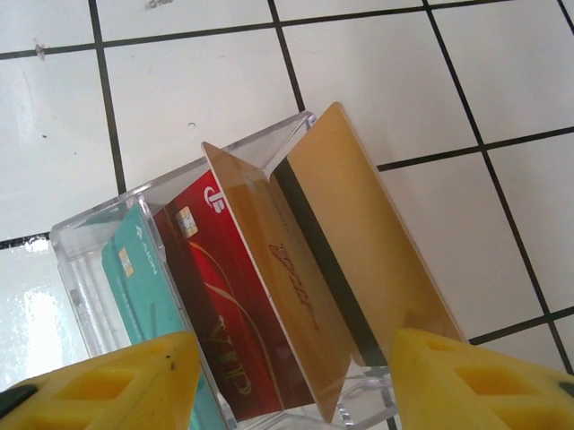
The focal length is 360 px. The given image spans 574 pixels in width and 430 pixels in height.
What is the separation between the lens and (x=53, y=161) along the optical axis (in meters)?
0.171

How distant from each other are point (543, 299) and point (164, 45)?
24.9 centimetres

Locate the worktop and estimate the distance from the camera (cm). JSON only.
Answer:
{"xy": [188, 90], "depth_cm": 19.0}

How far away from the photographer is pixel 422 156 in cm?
19.9

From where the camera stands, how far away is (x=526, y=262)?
0.192m

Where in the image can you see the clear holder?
(84, 246)

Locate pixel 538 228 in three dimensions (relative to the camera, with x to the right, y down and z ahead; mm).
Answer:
(142, 6, 198)

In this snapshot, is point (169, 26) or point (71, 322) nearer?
point (71, 322)

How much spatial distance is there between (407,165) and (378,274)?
0.108 meters

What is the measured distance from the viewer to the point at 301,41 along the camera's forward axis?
20.7cm

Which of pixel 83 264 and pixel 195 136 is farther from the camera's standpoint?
pixel 195 136

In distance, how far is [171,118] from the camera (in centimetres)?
18.5

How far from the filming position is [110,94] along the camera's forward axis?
0.602 ft

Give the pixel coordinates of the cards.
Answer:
(272,294)

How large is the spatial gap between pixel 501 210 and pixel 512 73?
94mm

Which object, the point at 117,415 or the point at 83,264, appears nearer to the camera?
the point at 117,415

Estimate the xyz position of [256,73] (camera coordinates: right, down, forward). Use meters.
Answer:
(-0.017, -0.081, 0.198)

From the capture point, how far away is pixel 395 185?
0.193 meters

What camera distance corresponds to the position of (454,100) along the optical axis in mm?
211

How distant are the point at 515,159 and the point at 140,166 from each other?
0.210 metres
